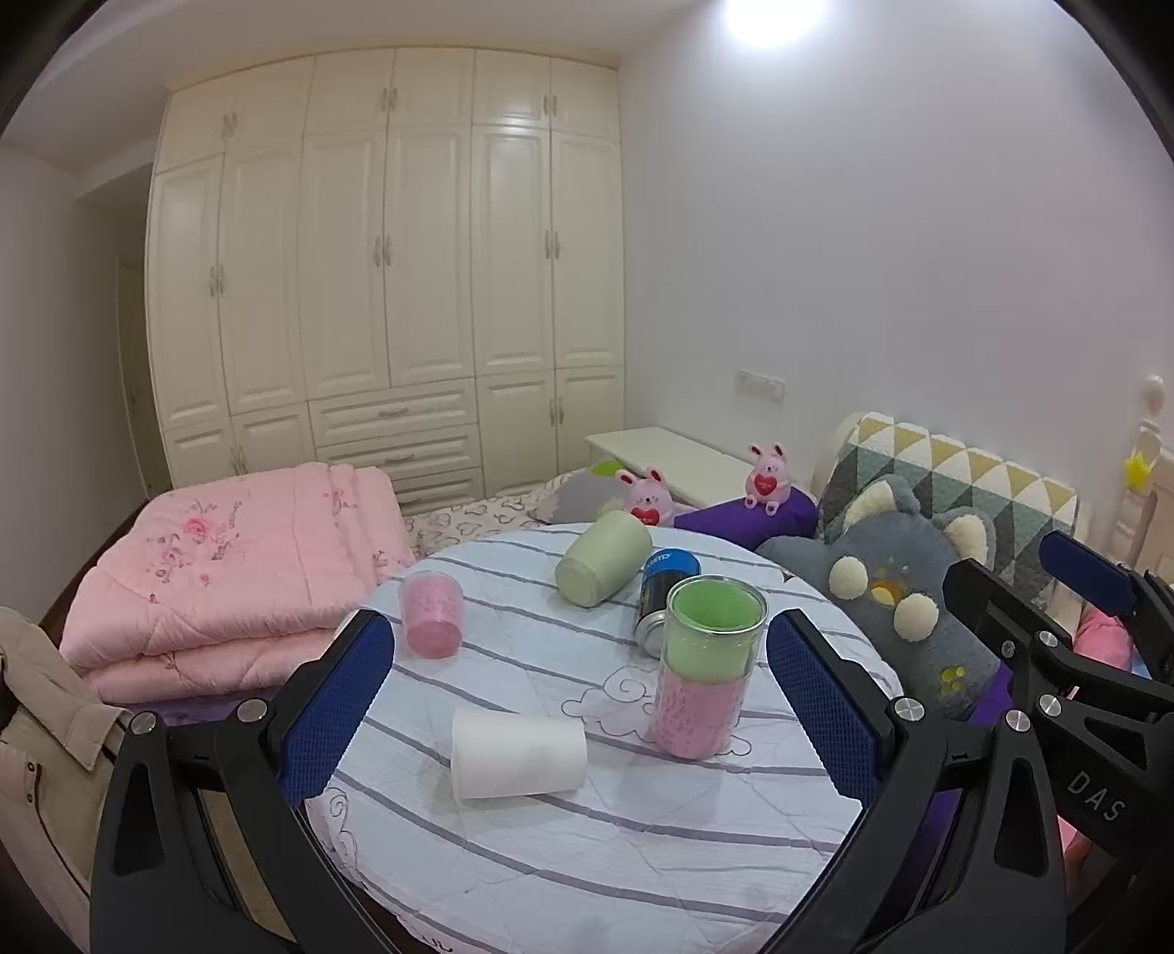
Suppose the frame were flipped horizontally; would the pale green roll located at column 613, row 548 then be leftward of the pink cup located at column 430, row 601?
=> Yes
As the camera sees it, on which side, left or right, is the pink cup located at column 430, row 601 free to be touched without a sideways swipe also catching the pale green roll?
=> Left
